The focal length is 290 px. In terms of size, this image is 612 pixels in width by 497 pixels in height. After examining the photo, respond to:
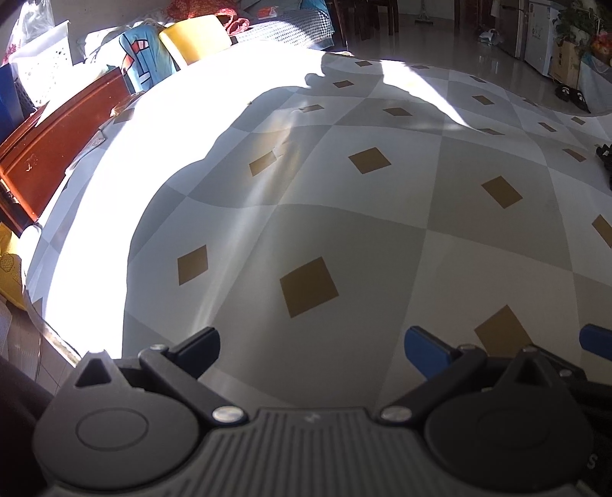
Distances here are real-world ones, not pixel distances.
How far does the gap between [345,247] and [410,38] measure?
303.8cm

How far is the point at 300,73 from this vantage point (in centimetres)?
63.8

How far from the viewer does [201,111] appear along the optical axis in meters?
0.496

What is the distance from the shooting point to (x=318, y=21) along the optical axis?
141.1 cm

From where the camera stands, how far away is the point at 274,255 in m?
0.278

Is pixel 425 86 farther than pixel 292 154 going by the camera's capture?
Yes

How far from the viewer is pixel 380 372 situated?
0.188 metres

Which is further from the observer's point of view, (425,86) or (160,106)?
(425,86)

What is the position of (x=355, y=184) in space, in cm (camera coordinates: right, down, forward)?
(4.8, -9.0, 31.3)

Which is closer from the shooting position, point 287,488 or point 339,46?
point 287,488

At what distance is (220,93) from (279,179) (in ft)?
1.211

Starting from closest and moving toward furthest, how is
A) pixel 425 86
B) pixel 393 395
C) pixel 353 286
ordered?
1. pixel 393 395
2. pixel 353 286
3. pixel 425 86

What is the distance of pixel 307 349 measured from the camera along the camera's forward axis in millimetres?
209

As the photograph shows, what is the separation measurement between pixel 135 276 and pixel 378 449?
0.376m

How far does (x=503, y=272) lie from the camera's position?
218 mm

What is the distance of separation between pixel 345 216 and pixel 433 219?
0.090 meters

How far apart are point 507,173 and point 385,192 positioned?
17.8cm

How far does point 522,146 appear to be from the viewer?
0.328m

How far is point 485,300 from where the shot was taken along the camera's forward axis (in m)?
0.205

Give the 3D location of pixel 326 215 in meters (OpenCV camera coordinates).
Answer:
(0.014, -0.049, 0.290)

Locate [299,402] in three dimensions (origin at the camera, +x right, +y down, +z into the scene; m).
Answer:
(-0.009, 0.100, 0.187)

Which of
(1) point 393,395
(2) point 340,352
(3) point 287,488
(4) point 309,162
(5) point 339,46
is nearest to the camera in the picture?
(3) point 287,488

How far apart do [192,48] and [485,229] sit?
2.702 ft
